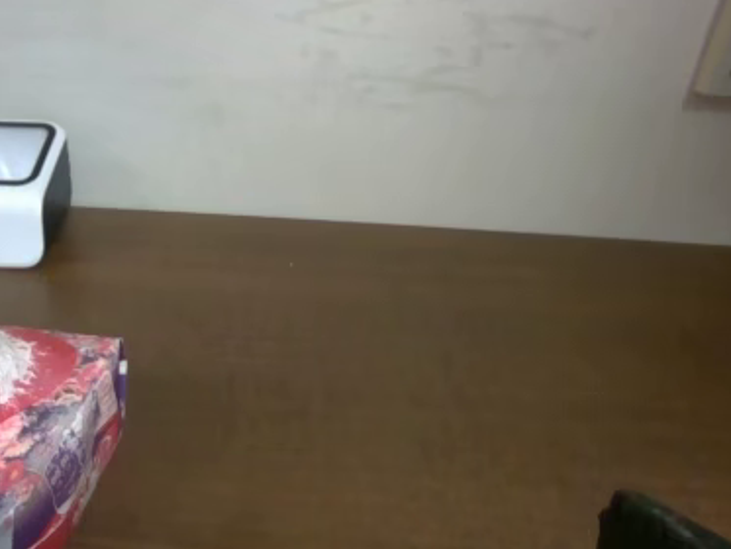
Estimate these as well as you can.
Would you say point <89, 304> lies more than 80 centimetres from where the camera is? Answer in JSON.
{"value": false}

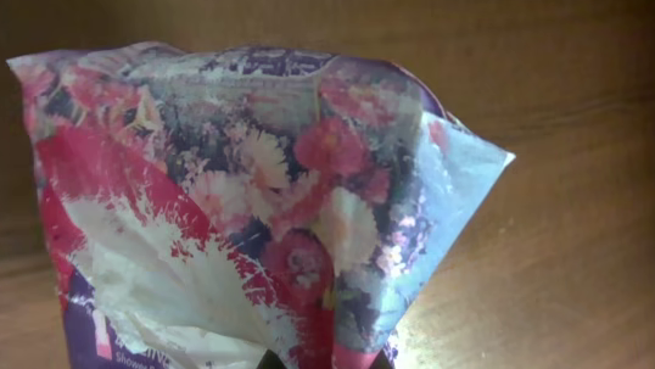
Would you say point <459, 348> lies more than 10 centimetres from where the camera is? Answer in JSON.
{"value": true}

